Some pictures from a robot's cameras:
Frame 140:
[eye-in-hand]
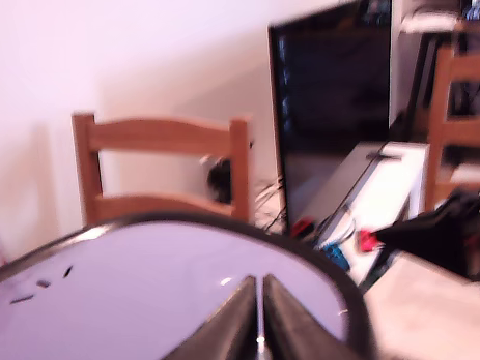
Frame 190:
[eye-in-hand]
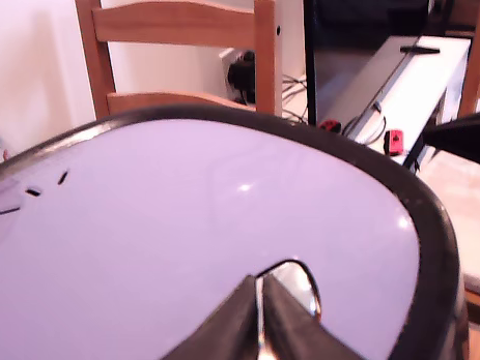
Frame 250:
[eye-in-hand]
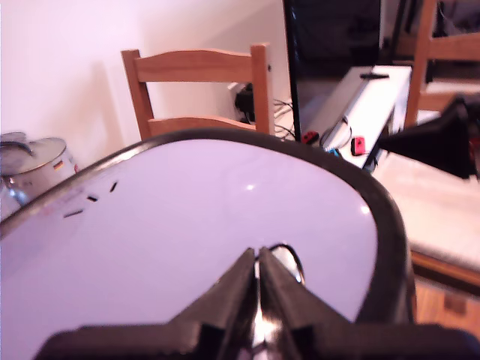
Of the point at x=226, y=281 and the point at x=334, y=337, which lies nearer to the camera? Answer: Of the point at x=226, y=281 and the point at x=334, y=337, the lower depth value goes to the point at x=334, y=337.
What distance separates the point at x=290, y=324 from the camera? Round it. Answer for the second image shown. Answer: The estimated depth of the point at x=290, y=324 from the camera is 10 centimeters.
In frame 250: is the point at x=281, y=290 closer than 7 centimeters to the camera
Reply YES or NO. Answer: NO
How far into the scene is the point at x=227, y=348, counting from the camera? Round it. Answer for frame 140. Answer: The point at x=227, y=348 has a depth from the camera of 9 centimeters.
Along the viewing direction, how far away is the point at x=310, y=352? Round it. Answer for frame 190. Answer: The camera sees the point at x=310, y=352 at a depth of 9 centimeters.
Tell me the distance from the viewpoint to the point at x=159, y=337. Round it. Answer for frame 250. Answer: Measured from the camera, the point at x=159, y=337 is 6 centimeters away.
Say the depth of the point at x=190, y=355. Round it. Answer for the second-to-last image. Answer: Measured from the camera, the point at x=190, y=355 is 9 centimeters away.
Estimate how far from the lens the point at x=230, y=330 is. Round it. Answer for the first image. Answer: The estimated depth of the point at x=230, y=330 from the camera is 10 centimeters.
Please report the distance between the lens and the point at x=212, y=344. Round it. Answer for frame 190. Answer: The point at x=212, y=344 has a depth from the camera of 9 centimeters.
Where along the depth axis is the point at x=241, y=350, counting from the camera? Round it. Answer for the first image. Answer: The point at x=241, y=350 is at a depth of 10 centimeters.
